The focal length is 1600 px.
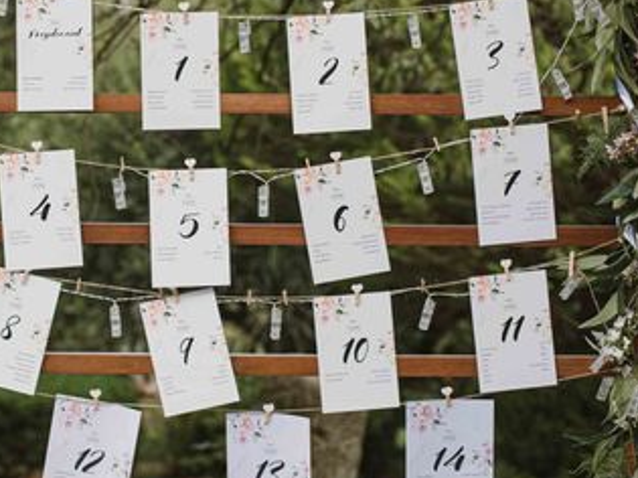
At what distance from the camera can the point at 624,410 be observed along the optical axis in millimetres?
3505

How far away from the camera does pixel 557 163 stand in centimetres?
895

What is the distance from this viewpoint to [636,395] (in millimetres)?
3510

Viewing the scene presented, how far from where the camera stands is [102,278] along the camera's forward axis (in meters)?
9.85

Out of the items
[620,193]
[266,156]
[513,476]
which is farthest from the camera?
[513,476]

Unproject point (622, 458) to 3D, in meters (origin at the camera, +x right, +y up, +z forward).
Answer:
(0.66, -0.48, 3.57)

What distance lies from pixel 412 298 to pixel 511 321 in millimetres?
4915

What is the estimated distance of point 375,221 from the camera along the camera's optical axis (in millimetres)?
3573

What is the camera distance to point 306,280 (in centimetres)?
952

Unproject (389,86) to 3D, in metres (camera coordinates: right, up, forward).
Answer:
(0.30, 0.64, 6.70)

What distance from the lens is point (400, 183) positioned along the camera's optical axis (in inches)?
355

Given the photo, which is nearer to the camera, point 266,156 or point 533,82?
point 533,82

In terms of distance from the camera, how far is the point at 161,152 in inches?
317

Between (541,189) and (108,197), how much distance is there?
150 inches

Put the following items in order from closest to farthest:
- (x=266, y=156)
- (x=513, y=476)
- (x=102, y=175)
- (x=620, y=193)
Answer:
1. (x=620, y=193)
2. (x=102, y=175)
3. (x=266, y=156)
4. (x=513, y=476)

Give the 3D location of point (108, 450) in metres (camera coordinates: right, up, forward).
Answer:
(-0.47, -0.47, 3.57)

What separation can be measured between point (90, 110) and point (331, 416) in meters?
3.33

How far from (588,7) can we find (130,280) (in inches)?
258

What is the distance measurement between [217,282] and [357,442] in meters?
3.32

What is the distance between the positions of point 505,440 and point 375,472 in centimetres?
130

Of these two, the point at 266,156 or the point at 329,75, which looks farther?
the point at 266,156

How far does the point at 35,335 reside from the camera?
353cm

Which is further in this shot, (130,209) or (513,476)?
(513,476)
